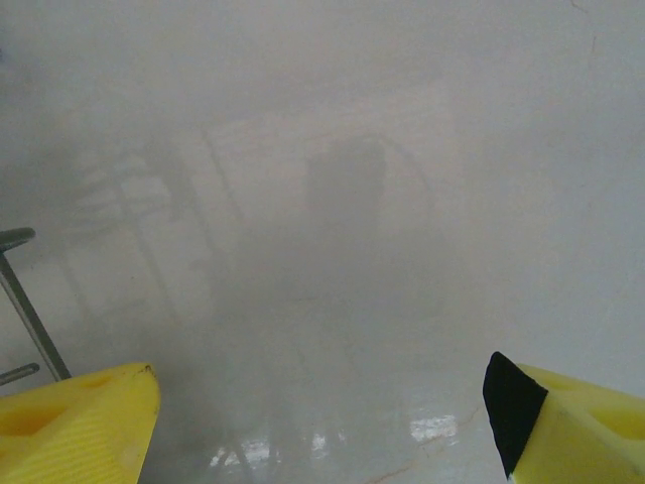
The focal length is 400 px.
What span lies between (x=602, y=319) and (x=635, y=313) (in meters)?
0.01

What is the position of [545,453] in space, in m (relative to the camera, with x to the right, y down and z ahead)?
(0.042, 0.039, 0.072)

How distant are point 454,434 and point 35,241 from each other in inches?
7.24

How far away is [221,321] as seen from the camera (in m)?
0.16

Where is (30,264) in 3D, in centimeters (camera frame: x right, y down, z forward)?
(-11.5, 0.9, 15.6)

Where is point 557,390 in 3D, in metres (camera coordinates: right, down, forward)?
(0.046, 0.029, 0.076)

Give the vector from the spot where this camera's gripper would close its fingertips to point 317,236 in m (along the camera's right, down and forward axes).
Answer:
(-0.002, -0.036, 0.055)

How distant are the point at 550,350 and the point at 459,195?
0.232 ft

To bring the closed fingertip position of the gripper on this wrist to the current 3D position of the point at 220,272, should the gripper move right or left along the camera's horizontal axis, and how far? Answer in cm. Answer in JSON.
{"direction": "left", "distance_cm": 4.0}

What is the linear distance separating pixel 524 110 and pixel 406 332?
0.298 feet

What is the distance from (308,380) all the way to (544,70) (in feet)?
0.47

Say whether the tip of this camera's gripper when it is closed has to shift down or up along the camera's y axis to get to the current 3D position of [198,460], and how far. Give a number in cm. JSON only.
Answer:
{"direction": "down", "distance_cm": 6.0}

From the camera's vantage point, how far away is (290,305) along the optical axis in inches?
6.06

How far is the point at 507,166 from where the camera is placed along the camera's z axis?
0.14m

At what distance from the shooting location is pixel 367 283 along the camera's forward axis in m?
0.15

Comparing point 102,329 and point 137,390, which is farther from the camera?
point 102,329

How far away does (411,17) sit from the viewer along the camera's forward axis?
0.439 ft

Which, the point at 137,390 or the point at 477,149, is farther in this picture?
the point at 477,149

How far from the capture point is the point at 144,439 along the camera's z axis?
8.9 centimetres

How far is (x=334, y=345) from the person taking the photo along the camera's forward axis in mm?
156

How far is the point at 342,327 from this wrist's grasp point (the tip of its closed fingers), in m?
0.06

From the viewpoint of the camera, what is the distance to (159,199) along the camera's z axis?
14.9 cm

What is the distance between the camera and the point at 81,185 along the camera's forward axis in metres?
0.15

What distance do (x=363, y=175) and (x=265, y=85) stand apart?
47 mm
